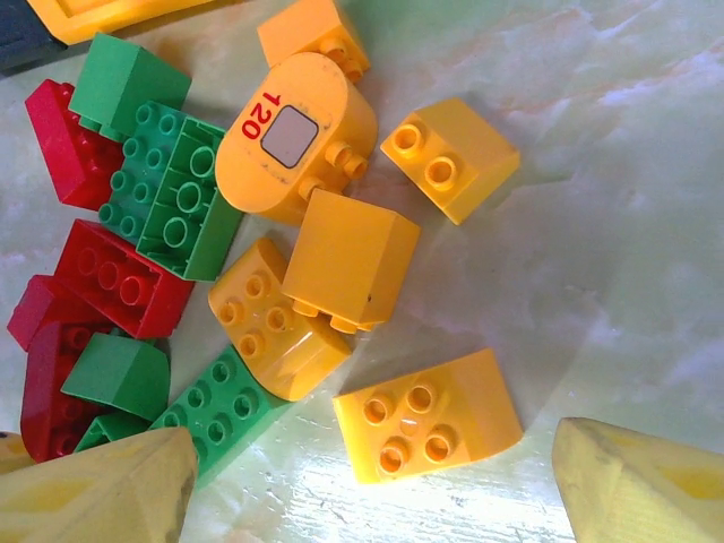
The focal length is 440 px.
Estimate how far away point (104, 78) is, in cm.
19.7
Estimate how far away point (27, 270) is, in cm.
25.5
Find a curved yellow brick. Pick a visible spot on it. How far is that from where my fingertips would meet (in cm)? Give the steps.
Where the fingertips would meet: pixel (373, 444), depth ≈ 9.3 cm
Curved yellow brick: pixel (430, 420), depth ≈ 14.2 cm
Ahead = object depth − fingertip depth = 14.2 − 9.3 = 4.9 cm
Right of the fingertips ≈ 1.9 cm
Down from the fingertips ≈ 1.1 cm
Distance = √(ahead² + right² + down²) = √(4.9² + 1.9² + 1.1²) = 5.4 cm
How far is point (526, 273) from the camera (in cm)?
15.4
